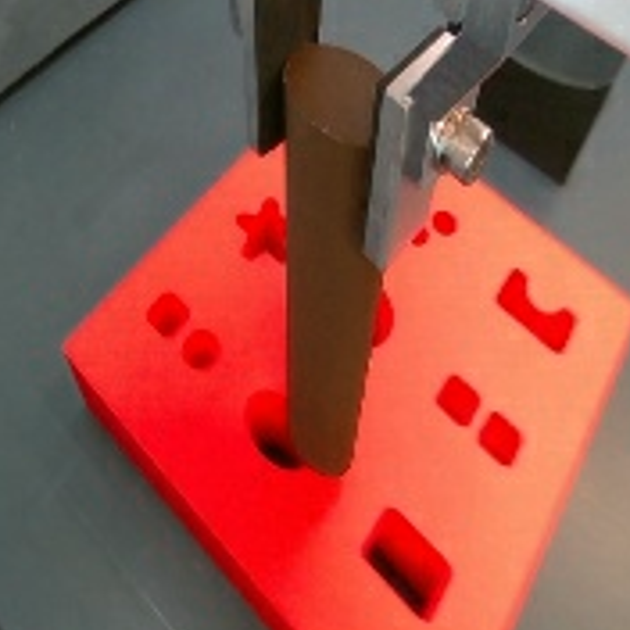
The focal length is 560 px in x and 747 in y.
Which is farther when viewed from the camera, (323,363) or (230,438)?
(230,438)

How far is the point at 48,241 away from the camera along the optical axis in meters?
0.369

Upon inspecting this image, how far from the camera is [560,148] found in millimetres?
416

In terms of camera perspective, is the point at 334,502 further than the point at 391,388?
No

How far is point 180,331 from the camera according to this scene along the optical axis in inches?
11.60

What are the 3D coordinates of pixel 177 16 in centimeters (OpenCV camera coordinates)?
(-12.0, -19.5, 47.4)

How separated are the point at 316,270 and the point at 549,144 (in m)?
0.323

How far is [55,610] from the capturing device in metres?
0.279

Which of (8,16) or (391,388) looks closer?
(391,388)

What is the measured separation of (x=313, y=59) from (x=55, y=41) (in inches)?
14.82

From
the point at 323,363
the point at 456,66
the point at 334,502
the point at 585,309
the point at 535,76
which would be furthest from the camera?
the point at 535,76

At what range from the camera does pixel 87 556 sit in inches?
11.46

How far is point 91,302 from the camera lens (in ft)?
1.156

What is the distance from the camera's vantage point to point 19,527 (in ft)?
0.962

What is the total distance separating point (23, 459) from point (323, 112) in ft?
0.848

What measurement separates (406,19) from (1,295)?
372 mm

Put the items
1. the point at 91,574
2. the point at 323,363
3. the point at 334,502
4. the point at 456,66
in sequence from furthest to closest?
1. the point at 91,574
2. the point at 334,502
3. the point at 323,363
4. the point at 456,66

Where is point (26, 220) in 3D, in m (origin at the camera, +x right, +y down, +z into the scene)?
(-0.197, -0.049, 0.374)

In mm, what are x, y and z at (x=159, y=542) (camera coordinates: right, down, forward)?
(-82, 90, 297)

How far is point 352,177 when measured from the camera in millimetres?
136

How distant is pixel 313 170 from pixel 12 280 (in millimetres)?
290

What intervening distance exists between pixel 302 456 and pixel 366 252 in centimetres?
13.0

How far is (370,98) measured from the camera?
0.139 metres
